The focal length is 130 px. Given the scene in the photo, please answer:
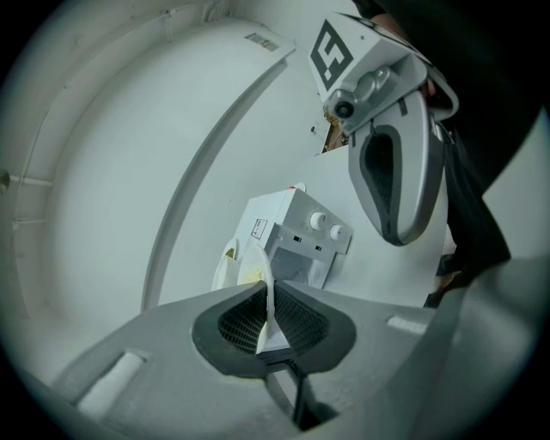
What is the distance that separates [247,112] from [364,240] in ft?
5.726

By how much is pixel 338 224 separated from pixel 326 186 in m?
0.295

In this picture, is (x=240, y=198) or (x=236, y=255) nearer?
(x=236, y=255)

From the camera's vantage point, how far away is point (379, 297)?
0.770 feet

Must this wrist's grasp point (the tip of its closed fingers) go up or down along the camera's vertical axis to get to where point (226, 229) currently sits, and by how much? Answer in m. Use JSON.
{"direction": "down", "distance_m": 0.069}

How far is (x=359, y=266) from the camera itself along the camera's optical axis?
1.030 feet

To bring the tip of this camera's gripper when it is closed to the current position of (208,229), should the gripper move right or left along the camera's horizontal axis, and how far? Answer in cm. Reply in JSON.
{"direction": "left", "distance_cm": 66.5}

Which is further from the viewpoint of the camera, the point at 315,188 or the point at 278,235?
the point at 315,188

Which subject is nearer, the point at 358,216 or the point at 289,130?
the point at 358,216

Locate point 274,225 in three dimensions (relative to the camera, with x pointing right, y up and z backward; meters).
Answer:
(0.003, -0.015, -0.268)

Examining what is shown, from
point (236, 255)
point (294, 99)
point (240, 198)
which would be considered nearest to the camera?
point (236, 255)

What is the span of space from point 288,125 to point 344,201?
5.407 ft

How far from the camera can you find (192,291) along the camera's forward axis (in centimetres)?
119.3

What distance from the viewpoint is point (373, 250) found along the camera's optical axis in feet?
0.986

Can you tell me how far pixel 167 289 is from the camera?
1.062m

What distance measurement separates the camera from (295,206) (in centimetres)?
25.3

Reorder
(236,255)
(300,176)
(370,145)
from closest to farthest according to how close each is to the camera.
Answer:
(370,145)
(236,255)
(300,176)

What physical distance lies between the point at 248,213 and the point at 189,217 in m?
1.008

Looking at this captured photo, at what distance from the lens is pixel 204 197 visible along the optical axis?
3.925ft

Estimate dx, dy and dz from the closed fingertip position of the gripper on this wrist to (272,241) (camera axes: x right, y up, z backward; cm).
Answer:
(-0.8, 0.6, -15.9)

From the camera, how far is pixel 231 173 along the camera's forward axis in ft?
4.260

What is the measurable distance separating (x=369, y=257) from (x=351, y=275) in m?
0.074

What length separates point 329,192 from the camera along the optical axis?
53.1cm

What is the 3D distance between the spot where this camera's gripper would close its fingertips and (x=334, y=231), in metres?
0.240

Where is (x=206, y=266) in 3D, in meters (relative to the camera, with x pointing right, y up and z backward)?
(-0.708, -0.519, -1.255)

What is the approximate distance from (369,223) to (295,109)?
206.6 centimetres

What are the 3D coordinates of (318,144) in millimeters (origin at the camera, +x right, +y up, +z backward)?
(722, 1175, -1851)
